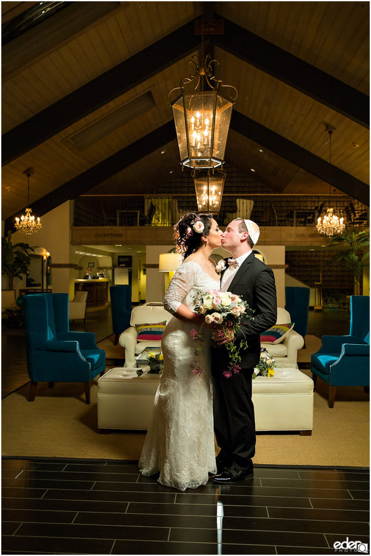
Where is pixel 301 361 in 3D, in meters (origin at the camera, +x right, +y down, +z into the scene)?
(1.70, 1.23, 6.42)

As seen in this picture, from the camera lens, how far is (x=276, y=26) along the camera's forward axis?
729 cm

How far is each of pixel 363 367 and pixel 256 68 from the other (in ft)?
22.0

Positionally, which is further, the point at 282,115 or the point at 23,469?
the point at 282,115

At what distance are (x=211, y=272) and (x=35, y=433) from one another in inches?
87.1

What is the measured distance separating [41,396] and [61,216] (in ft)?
32.3

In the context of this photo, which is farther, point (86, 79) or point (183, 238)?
point (86, 79)

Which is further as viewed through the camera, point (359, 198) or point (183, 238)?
point (359, 198)

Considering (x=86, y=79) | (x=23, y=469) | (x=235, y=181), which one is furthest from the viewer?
(x=235, y=181)

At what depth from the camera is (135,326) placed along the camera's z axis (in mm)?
6336

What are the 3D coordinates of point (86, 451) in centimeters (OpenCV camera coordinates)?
(-77, 135, 340)

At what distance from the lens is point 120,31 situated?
7.47 metres

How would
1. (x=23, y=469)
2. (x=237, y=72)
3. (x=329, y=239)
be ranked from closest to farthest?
(x=23, y=469), (x=237, y=72), (x=329, y=239)

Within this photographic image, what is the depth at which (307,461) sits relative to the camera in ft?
10.6

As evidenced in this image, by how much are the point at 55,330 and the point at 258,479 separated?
10.8ft

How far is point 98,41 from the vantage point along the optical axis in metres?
7.36

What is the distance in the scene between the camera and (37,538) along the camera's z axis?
2.22 metres

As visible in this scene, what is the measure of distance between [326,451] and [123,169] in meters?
10.8

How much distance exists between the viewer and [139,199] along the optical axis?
1717 cm

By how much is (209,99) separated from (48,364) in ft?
10.1

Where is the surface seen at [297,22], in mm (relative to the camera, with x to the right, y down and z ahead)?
(1750, -3996, 6844)

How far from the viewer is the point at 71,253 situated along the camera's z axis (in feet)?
46.5

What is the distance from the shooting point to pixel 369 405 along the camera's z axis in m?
4.66
